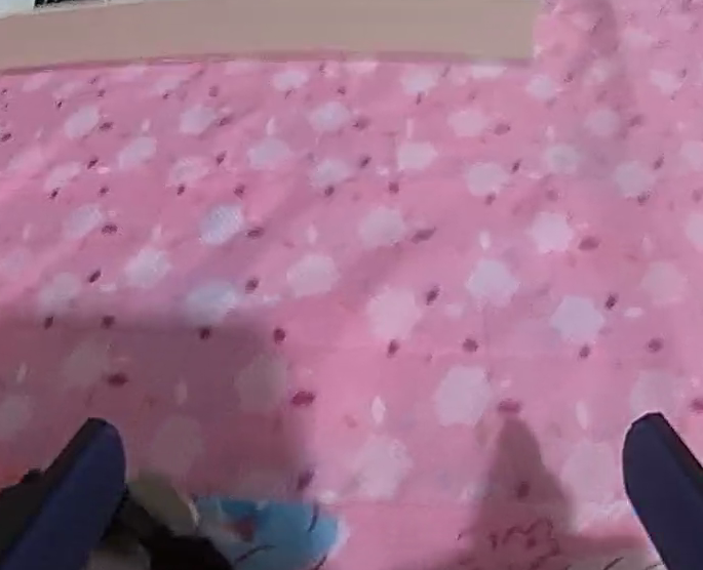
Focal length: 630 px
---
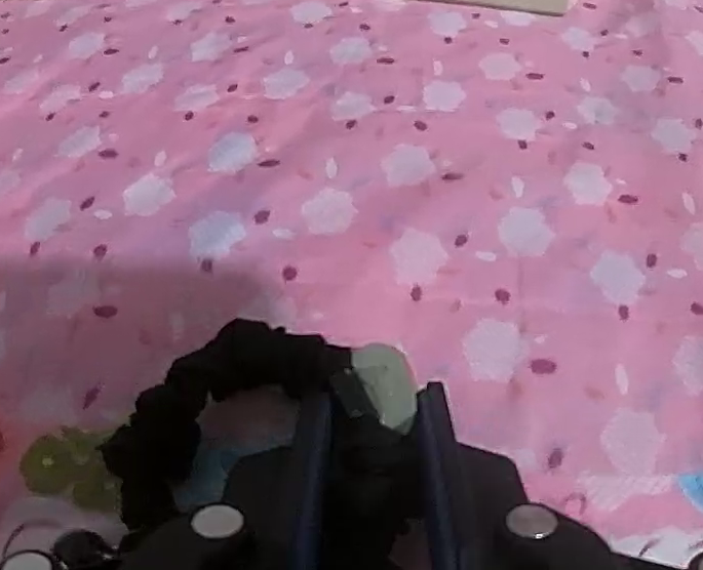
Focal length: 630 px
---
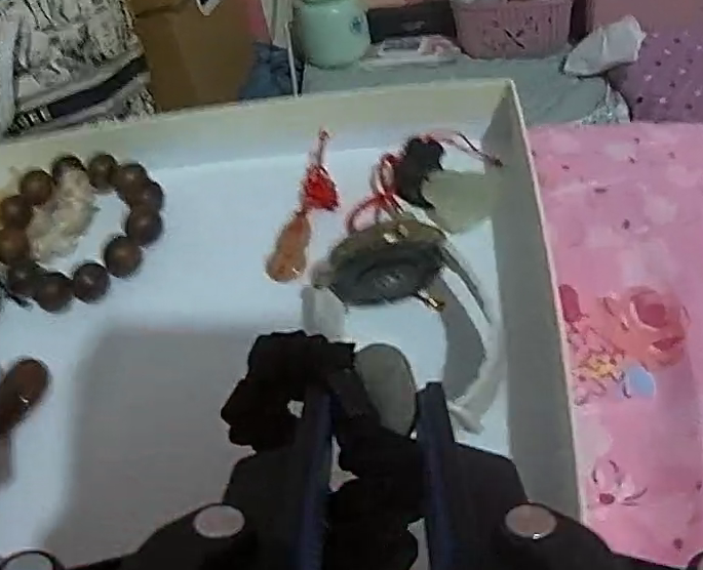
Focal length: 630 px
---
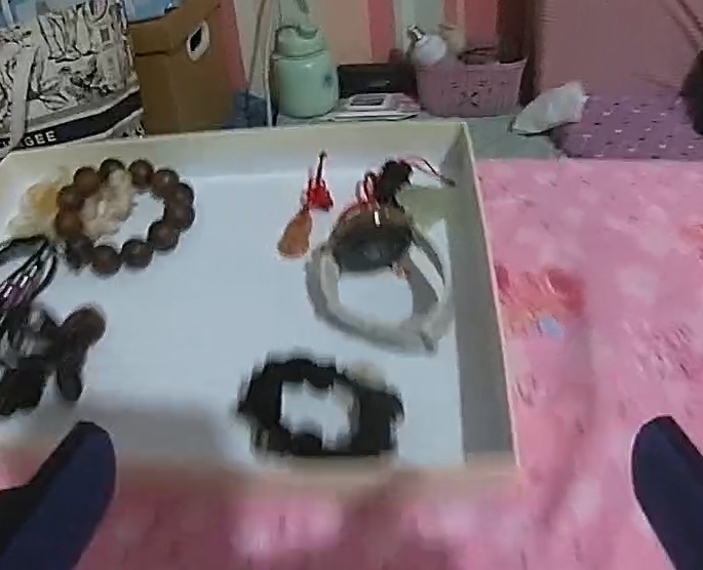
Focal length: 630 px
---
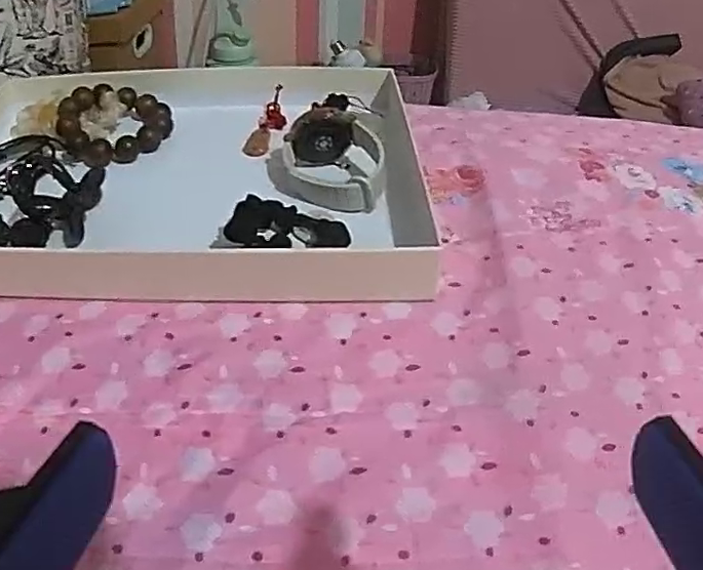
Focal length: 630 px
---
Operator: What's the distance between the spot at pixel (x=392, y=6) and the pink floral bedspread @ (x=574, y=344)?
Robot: A string stretched from the spot at pixel (x=392, y=6) to the pink floral bedspread @ (x=574, y=344) would measure 104.4 cm.
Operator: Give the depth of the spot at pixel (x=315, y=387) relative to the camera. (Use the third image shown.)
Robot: Along the camera's viewing axis, the spot at pixel (x=315, y=387) is 12.5 cm out.
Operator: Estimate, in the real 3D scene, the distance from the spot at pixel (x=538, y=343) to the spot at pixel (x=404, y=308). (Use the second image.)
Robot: The distance of the spot at pixel (x=538, y=343) from the spot at pixel (x=404, y=308) is about 3.3 cm.
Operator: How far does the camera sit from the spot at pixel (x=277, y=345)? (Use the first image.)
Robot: The distance from the camera to the spot at pixel (x=277, y=345) is 17.1 cm.
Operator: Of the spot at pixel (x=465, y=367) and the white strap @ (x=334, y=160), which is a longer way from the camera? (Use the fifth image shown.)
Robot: Comparing how far the spot at pixel (x=465, y=367) and the white strap @ (x=334, y=160) are from the camera, the farther is the white strap @ (x=334, y=160).
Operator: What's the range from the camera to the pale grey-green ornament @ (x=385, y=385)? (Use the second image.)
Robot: Seen from the camera, the pale grey-green ornament @ (x=385, y=385) lies at a depth of 11.6 cm.
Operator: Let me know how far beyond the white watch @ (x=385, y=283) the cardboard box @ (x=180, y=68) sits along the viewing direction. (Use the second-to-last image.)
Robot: Depth-wise, the cardboard box @ (x=180, y=68) exceeds the white watch @ (x=385, y=283) by 56.6 cm.
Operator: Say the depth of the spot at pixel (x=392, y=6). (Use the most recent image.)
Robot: The z-distance from the camera to the spot at pixel (x=392, y=6) is 116.3 cm.
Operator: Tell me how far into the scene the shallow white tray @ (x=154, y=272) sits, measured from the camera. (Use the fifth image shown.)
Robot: The estimated depth of the shallow white tray @ (x=154, y=272) from the camera is 30.2 cm.
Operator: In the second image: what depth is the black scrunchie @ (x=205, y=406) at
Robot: The estimated depth of the black scrunchie @ (x=205, y=406) from the camera is 13.3 cm.
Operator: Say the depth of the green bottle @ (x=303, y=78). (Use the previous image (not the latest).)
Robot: Along the camera's viewing axis, the green bottle @ (x=303, y=78) is 104.8 cm out.
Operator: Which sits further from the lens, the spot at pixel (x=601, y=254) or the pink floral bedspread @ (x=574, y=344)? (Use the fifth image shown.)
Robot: As for the pink floral bedspread @ (x=574, y=344) and the spot at pixel (x=601, y=254), the farther away is the spot at pixel (x=601, y=254).
